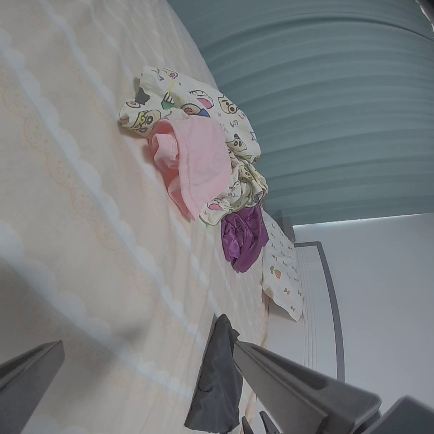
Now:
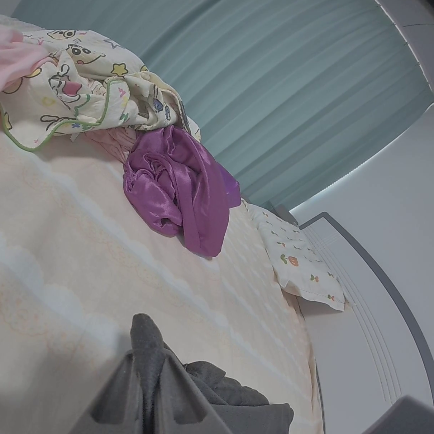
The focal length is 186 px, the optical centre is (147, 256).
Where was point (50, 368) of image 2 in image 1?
[209, 316]
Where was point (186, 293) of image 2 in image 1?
[229, 291]
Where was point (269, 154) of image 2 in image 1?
[298, 174]
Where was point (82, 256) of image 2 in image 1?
[214, 278]
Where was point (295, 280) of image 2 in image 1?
[273, 287]
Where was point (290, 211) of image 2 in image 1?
[293, 226]
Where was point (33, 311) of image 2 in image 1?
[208, 300]
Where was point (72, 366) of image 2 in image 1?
[211, 316]
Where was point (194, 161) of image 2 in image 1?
[256, 232]
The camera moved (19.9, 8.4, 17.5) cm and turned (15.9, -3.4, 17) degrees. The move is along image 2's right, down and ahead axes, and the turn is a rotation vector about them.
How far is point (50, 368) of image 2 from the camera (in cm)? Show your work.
In image 1: (209, 316)
Lens distortion: too large to triangulate
Estimated depth ≈ 7.3 cm
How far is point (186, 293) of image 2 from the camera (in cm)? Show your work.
In image 1: (229, 291)
Lens distortion: too large to triangulate
Estimated depth ≈ 17.7 cm
